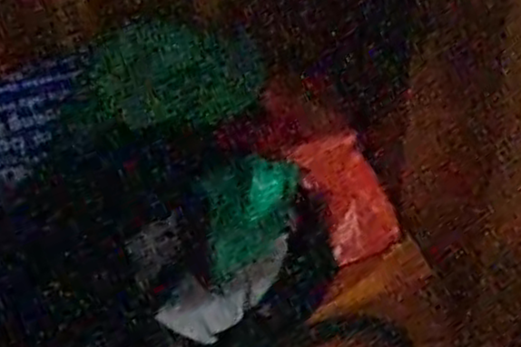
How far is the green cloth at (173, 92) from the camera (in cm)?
68.6
